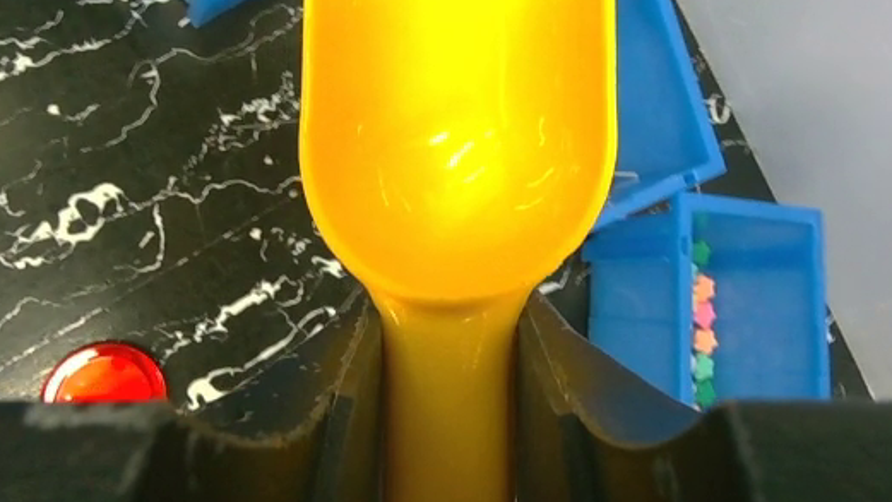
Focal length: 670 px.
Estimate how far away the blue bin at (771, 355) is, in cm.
50.3
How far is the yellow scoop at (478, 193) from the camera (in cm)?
11.7
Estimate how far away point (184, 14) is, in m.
0.426
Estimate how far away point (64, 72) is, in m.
0.392
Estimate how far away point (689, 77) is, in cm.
46.8
